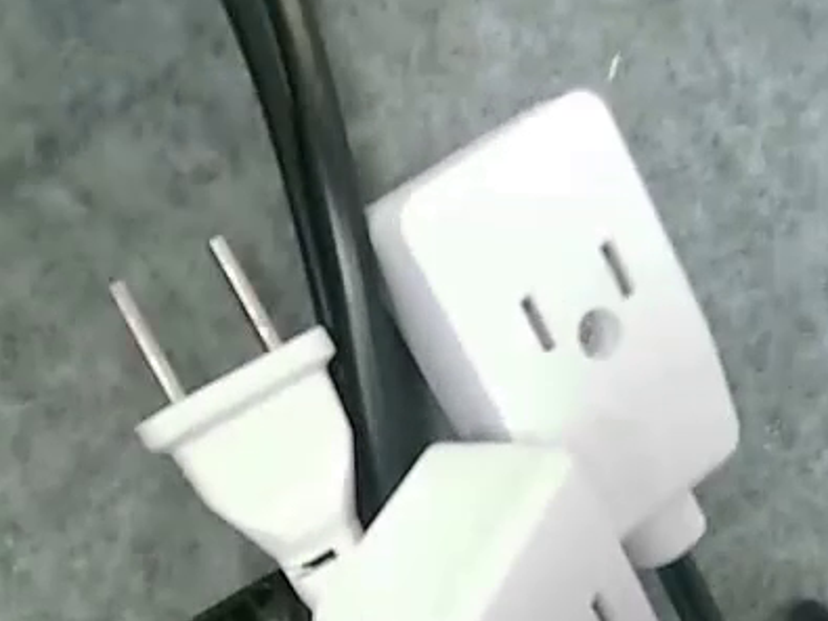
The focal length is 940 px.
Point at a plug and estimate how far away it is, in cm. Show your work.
Location: (554, 326)
Opposite edges: (472, 145), (662, 564)
Span in the image = sqrt((662 - 472)**2 + (564 - 145)**2) = 460 px
Physical span ~ 5.6 cm
Depth = focal length * physical span / span in the image = 940 * 5.6 / 460 = 11.4 cm
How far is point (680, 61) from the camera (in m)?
0.134
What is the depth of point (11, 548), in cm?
11.2
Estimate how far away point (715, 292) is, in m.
0.138
